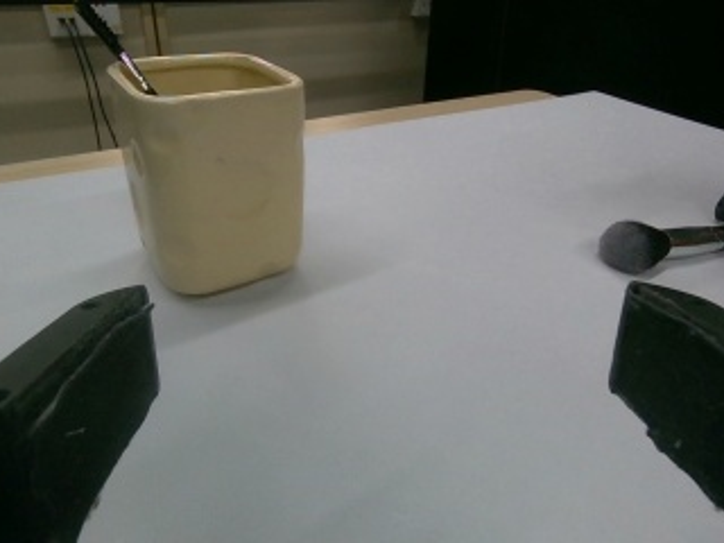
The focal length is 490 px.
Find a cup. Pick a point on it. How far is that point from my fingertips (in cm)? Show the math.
Where the fingertips would meet: pixel (377, 303), depth ≈ 11.4 cm
Cup: pixel (213, 152), depth ≈ 22.2 cm
Forward = object depth - fingertip depth = 22.2 - 11.4 = 10.8 cm
Right of the fingertips ≈ -6.5 cm
Down from the fingertips ≈ -6.1 cm
Straight-line distance = sqrt(forward^2 + right^2 + down^2) = sqrt(10.8^2 + (-6.5)^2 + (-6.1)^2) = 14.0 cm
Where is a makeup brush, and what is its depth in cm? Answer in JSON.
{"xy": [636, 245], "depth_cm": 30.1}
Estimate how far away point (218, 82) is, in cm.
28.5
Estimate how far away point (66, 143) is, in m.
1.337
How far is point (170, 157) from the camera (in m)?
0.216
